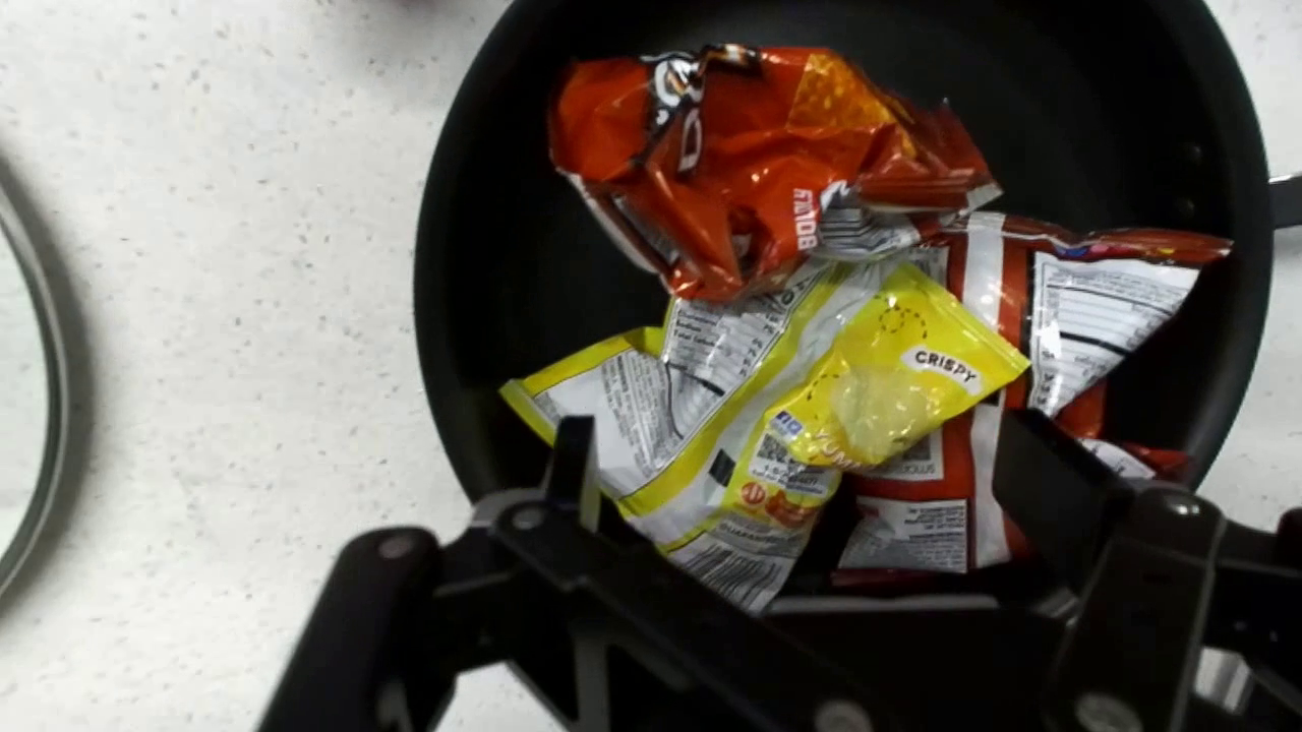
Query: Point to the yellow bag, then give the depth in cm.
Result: column 815, row 407, 25cm
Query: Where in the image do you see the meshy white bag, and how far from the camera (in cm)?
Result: No meshy white bag in this image.
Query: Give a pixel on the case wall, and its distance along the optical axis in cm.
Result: Not in view.
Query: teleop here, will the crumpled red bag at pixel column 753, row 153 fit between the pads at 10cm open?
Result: Yes.
